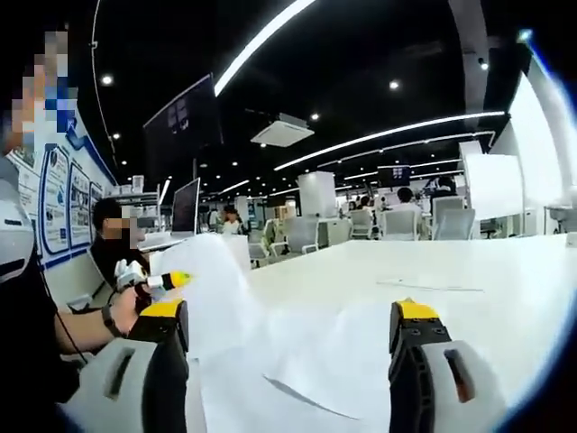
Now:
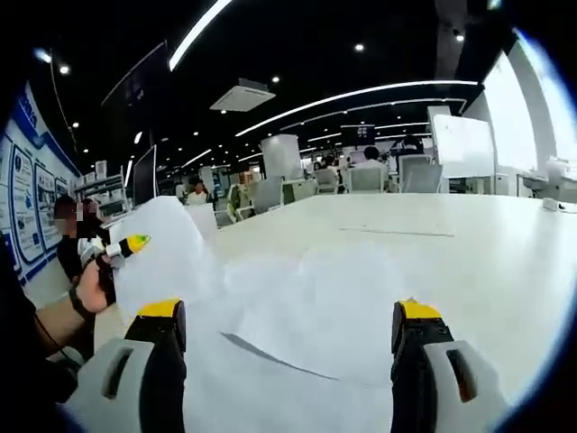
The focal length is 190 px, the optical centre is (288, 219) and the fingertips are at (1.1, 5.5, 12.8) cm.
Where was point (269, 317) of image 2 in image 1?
[310, 366]
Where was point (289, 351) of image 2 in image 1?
[329, 396]
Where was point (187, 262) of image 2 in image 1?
[231, 304]
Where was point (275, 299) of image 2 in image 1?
[315, 350]
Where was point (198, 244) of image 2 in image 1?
[242, 289]
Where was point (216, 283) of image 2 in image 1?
[258, 329]
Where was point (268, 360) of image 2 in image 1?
[307, 404]
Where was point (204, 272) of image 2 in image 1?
[247, 317]
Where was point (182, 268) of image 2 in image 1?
[226, 311]
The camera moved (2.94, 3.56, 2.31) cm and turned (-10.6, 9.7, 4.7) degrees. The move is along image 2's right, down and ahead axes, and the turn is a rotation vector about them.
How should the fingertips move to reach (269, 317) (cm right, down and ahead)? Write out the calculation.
Same point in image 1: (310, 366)
Lens distortion: too large to triangulate
Depth by eye ≈ 20.0 cm
Right of the camera ≈ -2.3 cm
Down from the camera ≈ 11.5 cm
From the fingertips = (right, down, depth) - fingertips = (-2.3, 11.5, 20.0) - (1.1, 5.5, 12.8) = (-3.4, 6.0, 7.2) cm
Would the fingertips close on that exact spot? no
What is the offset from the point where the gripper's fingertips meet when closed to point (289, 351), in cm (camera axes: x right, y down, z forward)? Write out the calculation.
Same point in image 1: (329, 396)
Lens distortion: too large to triangulate
Depth by eye ≈ 14.7 cm
Right of the camera ≈ 0.1 cm
Down from the camera ≈ 12.4 cm
From the fingertips = (right, down, depth) - fingertips = (0.1, 12.4, 14.7) - (1.1, 5.5, 12.8) = (-1.0, 6.9, 1.9) cm
Would the fingertips close on that exact spot? no
